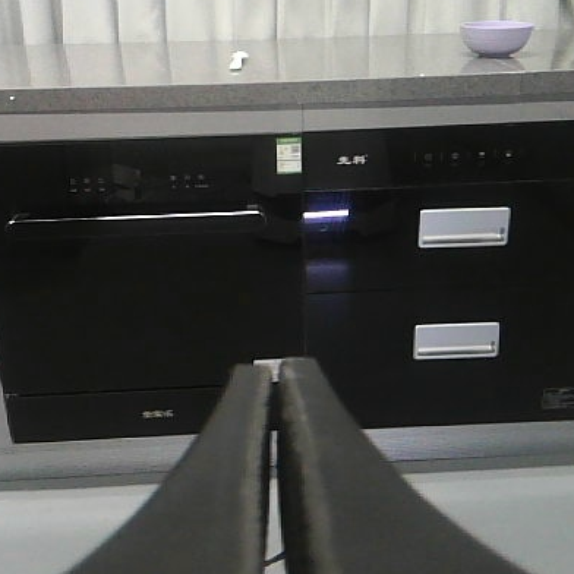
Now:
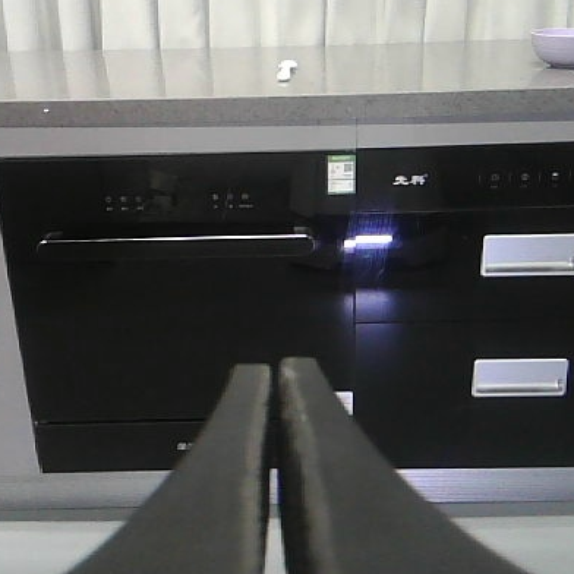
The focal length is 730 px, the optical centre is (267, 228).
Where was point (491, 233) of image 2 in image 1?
[426, 208]
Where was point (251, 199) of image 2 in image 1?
[206, 180]
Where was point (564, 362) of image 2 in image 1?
[496, 325]
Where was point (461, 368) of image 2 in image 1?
[404, 333]
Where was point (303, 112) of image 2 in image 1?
[253, 97]
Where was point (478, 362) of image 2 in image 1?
[418, 327]
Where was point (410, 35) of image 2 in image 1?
[356, 29]
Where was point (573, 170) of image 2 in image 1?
[498, 149]
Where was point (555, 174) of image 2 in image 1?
[482, 153]
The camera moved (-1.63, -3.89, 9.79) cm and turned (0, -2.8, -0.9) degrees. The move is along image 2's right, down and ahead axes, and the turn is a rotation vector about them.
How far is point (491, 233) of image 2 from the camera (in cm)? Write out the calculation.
Match in image 1: (426, 208)
Lens distortion: small
Without the rotation = (426, 208) rotated by (0, 2.8, 0.9) degrees = (464, 211)
Disparity in x = 464 - 491 = -27 px
Pixels from centre = 464 - 267 = 197 px
Depth = (focal length · move right - pixels from centre · move ahead) / disparity = (730 · (-1.63) - 197 · 9.79) / (-27) = (-1189.9 - 1928.63) / (-27) = -3118.53 / (-27) = 115.5 cm
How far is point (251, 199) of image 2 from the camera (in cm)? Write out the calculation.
Match in image 1: (206, 180)
Lens distortion: small
Without the rotation = (206, 180) rotated by (0, 2.8, 0.9) degrees = (243, 179)
Disparity in y = 179 - 199 = -20 px
Pixels from centre = 179 - 228 = -49 px
Depth = (focal length · move down - pixels from centre · move ahead) / disparity = (730 · (-3.89) - (-49) · 9.79) / (-20) = (-2839.7 - (-479.71)) / (-20) = -2359.99 / (-20) = 118.0 cm
